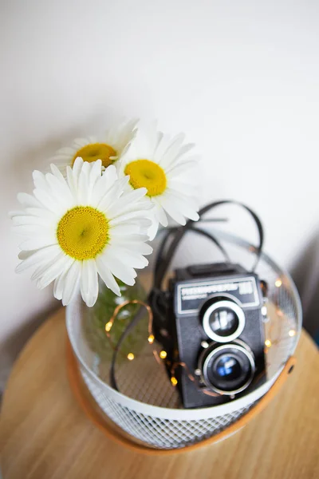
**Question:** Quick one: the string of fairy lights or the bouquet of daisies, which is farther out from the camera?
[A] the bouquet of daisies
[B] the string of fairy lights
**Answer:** B

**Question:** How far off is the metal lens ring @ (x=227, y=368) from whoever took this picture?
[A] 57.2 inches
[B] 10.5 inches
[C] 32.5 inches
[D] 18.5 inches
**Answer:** D

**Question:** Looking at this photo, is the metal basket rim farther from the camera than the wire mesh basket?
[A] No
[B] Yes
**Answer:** A

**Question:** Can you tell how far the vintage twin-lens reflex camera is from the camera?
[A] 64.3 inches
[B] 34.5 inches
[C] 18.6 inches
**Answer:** C

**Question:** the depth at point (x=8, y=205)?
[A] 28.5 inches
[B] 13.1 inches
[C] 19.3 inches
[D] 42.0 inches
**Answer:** C

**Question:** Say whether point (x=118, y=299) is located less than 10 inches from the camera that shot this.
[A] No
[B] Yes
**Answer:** A

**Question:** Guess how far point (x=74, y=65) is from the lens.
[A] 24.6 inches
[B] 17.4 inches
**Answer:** B

